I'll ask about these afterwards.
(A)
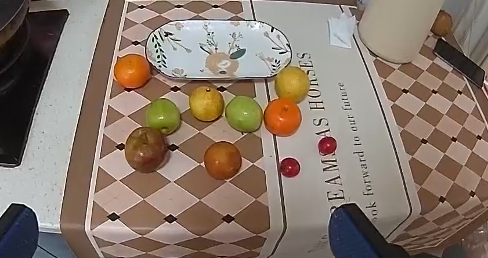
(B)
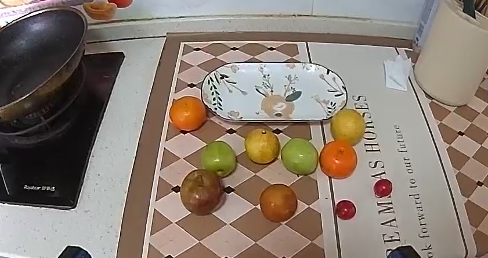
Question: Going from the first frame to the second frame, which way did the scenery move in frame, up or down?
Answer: down

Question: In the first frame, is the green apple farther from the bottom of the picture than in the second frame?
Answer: yes

